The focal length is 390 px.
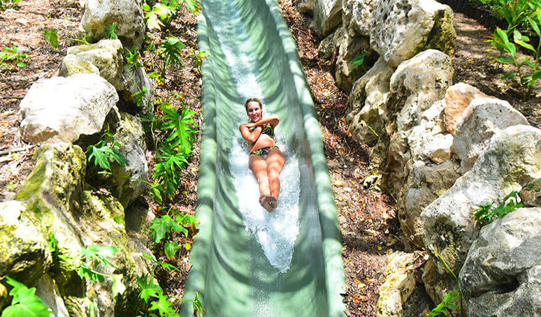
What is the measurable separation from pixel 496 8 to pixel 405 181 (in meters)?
2.24

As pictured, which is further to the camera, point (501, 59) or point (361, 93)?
point (361, 93)

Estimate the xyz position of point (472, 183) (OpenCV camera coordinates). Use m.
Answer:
(1.29, 0.16, 2.48)

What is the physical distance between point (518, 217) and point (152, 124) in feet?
10.3

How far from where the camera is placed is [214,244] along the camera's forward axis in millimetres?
3517

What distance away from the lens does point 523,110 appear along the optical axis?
3.12 metres

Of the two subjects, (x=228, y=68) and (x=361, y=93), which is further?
(x=228, y=68)

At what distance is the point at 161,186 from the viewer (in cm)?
345

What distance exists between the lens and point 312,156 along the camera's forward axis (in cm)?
411

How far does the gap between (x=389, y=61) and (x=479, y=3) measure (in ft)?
5.14

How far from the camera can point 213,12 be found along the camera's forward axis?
24.0 ft

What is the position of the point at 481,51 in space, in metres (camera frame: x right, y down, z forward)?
(2.17, -1.10, 4.00)

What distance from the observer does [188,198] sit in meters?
3.78

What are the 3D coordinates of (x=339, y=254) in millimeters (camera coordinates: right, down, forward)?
(578, 808, 3274)

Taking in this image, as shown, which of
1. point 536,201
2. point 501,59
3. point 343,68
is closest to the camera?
point 536,201

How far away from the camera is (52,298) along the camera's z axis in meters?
1.63

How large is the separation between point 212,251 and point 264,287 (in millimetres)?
572

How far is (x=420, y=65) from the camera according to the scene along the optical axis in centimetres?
357

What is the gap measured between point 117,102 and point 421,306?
2970 mm

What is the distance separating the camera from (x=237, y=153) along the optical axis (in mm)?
4742

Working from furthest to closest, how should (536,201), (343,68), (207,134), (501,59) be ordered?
(343,68)
(207,134)
(501,59)
(536,201)

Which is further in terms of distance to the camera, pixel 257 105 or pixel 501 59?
pixel 257 105

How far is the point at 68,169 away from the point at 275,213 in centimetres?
233
